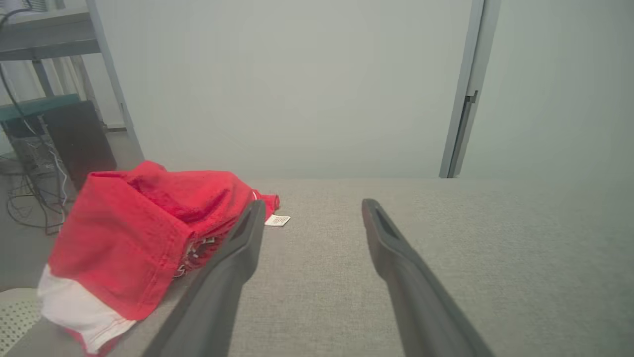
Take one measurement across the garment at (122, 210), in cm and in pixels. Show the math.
Physical span: about 12.9 cm
Opposite edges: (92, 173), (176, 275)
Apparent span = sqrt((176 - 92)^2 + (275 - 173)^2) = 132 px
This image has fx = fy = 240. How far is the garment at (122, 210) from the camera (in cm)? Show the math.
Depth = focal length * physical span / apparent span = 240 * 12.9 / 132 = 23.5 cm
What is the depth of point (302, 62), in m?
0.630
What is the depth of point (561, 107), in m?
0.647
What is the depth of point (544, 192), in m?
0.405
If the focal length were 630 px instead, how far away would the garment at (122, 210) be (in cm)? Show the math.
Depth = focal length * physical span / apparent span = 630 * 12.9 / 132 = 61.6 cm
